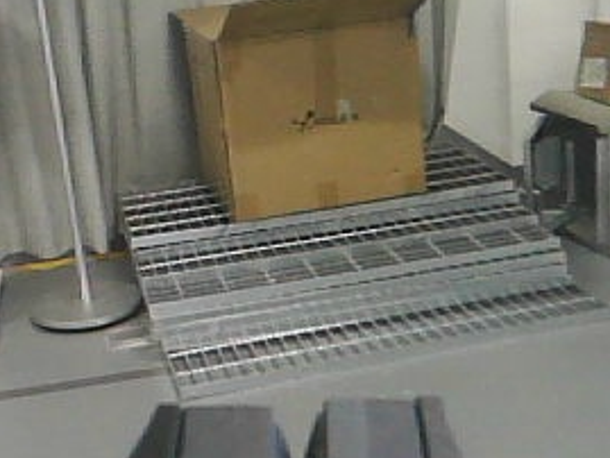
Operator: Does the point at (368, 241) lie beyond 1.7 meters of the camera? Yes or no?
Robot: Yes.
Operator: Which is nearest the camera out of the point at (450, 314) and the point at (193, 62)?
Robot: Looks like the point at (450, 314).
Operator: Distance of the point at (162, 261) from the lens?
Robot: 2.58 meters from the camera.
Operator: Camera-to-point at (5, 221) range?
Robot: It's about 3.09 meters away.
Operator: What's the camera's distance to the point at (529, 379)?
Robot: 2.24 meters, roughly.
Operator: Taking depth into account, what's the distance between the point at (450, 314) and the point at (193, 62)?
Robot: It comes to 0.96 meters.
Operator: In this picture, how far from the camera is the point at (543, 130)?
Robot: Roughly 2.86 meters.
